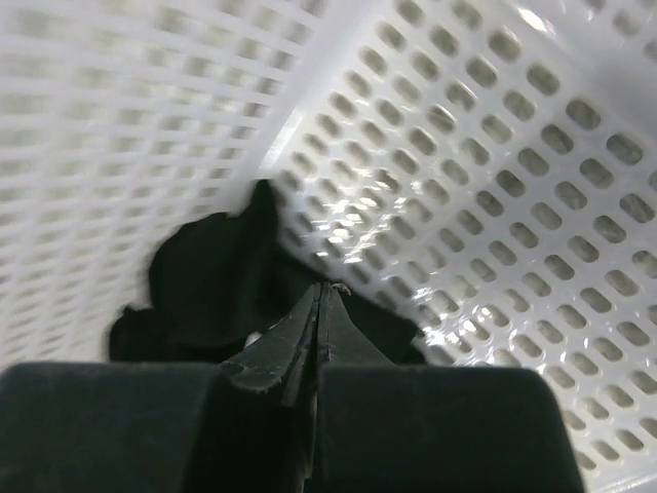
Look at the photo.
Prompt: Which would the camera see as farther away: pixel x=283, y=82 or the black sock @ x=205, y=271?
Response: The black sock @ x=205, y=271

Prompt: Which has more distance from the camera: pixel x=596, y=99 or pixel x=62, y=278?
Response: Pixel x=62, y=278

Prompt: Work out how far pixel x=596, y=99 is from pixel x=283, y=82.
Response: Roughly 4.0 inches

